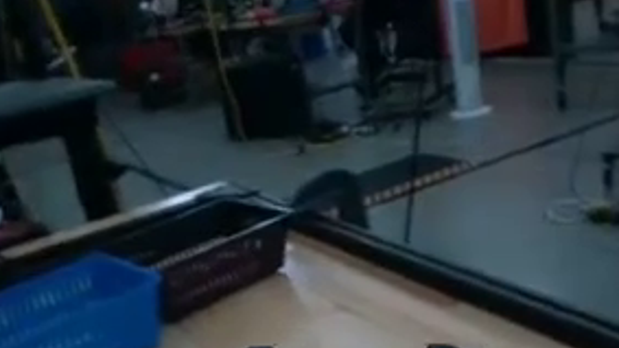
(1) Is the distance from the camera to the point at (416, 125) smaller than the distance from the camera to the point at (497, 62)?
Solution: Yes
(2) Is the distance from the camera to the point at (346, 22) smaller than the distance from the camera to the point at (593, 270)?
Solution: No
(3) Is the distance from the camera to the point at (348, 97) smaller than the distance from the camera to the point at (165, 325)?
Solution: No
